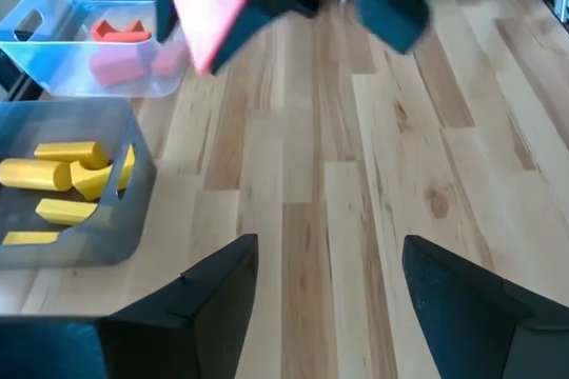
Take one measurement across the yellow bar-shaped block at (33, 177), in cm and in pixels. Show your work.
Actual size ≈ 2.9 cm
Edges: (33, 189), (35, 160)
Apparent size = √((35 − 33)² + (189 − 160)²) = 29 px
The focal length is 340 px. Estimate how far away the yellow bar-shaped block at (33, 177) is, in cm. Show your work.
Distance from the camera = focal length × actual size ÷ apparent size = 340 × 2.9 ÷ 29 = 34.0 cm
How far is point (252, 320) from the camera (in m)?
0.281
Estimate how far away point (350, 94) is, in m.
0.428
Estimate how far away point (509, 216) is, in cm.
32.6
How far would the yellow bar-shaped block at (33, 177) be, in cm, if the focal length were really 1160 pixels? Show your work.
Distance from the camera = focal length × actual size ÷ apparent size = 1160 × 2.9 ÷ 29 = 116.0 cm
